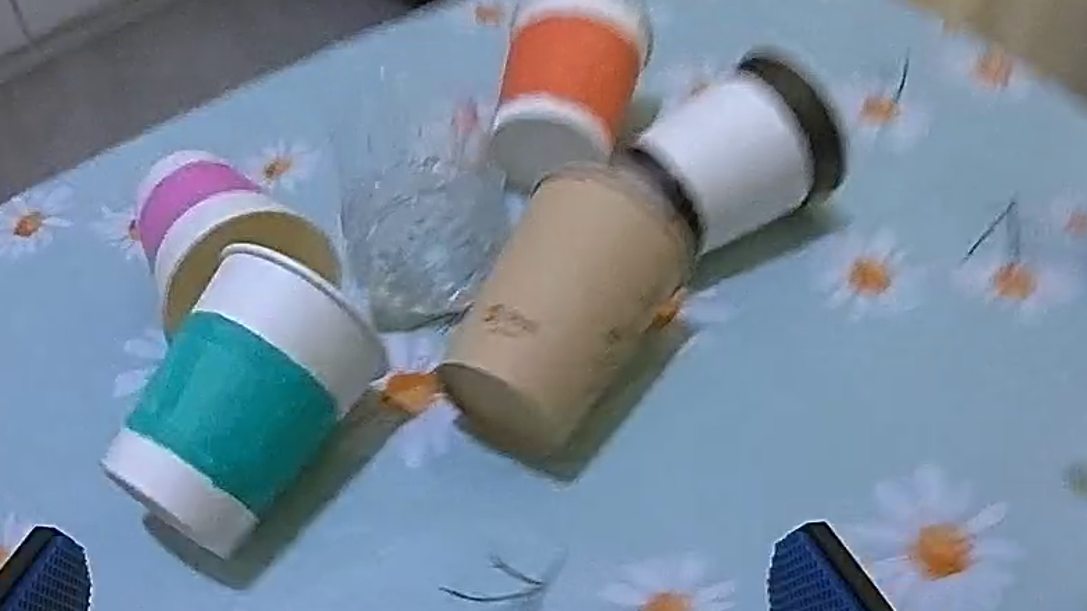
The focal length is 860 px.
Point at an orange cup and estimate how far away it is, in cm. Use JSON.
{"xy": [580, 43], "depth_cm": 38.1}
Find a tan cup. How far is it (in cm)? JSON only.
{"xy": [596, 255], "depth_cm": 29.0}
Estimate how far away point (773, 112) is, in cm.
32.8
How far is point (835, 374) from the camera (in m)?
0.313
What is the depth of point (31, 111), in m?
1.353
